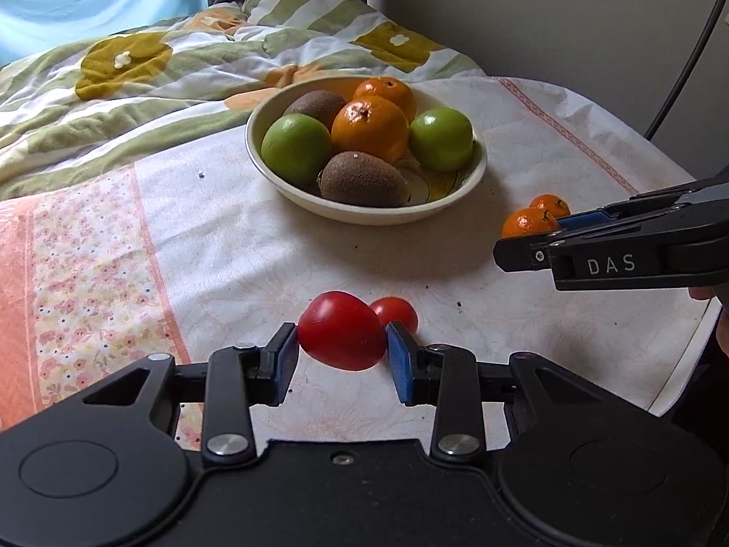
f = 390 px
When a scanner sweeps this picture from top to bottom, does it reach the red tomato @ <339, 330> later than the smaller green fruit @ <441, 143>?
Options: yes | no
yes

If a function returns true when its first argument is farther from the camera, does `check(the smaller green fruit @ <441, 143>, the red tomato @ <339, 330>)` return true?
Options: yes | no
yes

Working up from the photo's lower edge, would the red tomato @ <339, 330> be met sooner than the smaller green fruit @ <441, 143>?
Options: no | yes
yes

